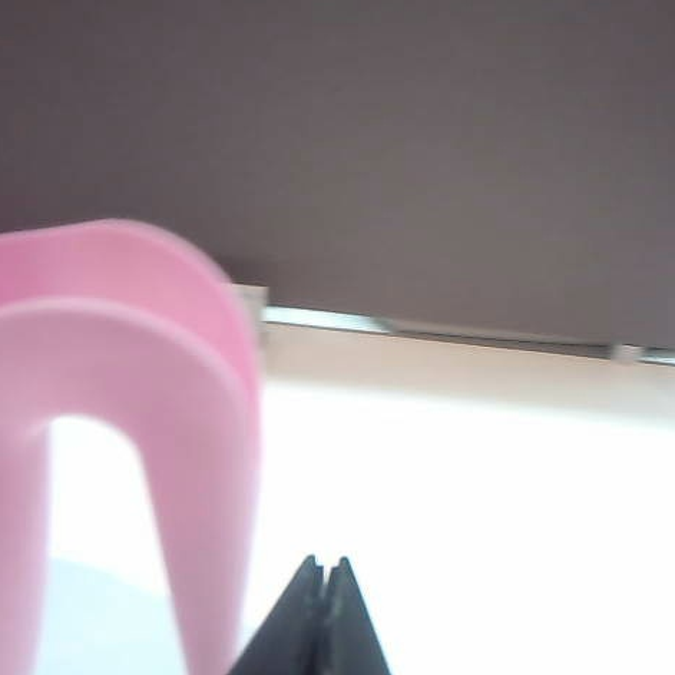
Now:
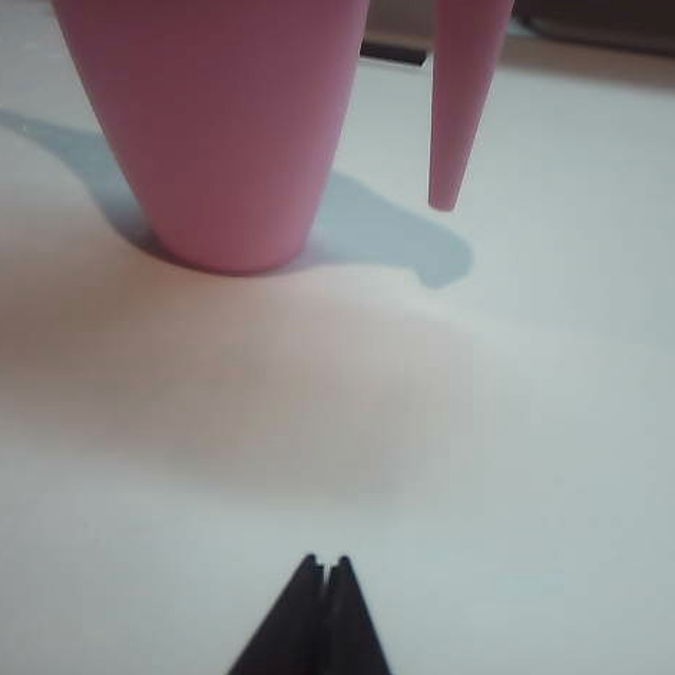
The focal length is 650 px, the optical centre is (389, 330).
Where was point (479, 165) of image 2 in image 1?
hidden
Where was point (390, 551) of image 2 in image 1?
out of view
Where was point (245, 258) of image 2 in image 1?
out of view
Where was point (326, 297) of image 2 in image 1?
out of view
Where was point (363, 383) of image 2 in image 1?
out of view
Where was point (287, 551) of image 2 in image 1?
out of view
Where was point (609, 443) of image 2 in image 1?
out of view
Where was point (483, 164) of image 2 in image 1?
hidden
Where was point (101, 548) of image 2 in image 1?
out of view
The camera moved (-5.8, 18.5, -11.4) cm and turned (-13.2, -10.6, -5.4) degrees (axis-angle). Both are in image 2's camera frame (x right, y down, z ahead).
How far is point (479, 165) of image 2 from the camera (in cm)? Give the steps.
In image 1: hidden, so can't triangulate
Depth by eye ≈ 46.7 cm
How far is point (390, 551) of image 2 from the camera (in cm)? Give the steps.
In image 1: out of view, so can't triangulate
Depth by eye ≈ 22.6 cm
